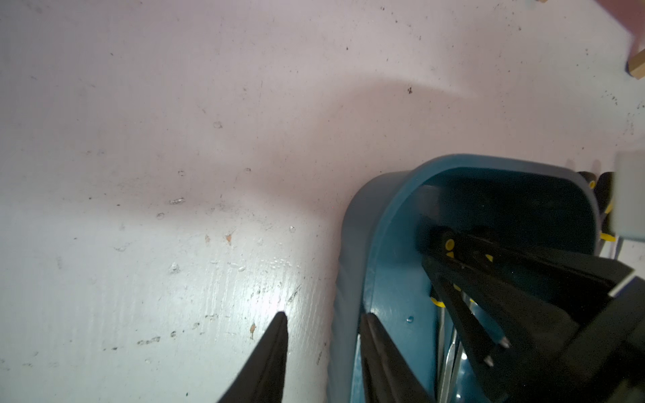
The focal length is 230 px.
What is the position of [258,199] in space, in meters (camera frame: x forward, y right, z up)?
(0.144, -0.041, -0.001)

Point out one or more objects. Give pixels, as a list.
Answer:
- storage box (346, 261)

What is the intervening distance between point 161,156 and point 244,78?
0.207ft

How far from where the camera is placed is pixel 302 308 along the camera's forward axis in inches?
6.39

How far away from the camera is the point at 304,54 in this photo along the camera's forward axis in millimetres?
140

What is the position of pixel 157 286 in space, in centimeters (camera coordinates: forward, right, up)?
(13.4, -9.9, -4.9)

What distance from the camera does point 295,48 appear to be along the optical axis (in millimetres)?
138

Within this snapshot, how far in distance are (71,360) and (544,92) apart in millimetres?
387

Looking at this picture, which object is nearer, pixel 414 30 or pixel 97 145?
pixel 97 145

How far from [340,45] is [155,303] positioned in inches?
7.44

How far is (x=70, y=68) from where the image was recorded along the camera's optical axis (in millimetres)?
111

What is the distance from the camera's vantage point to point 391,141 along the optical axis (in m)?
0.164

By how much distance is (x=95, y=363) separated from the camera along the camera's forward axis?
130 millimetres

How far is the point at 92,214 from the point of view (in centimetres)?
12.1

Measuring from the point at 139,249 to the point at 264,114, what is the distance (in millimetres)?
103

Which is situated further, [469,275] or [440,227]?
[440,227]

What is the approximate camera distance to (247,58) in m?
0.132

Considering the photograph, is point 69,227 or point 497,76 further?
point 497,76
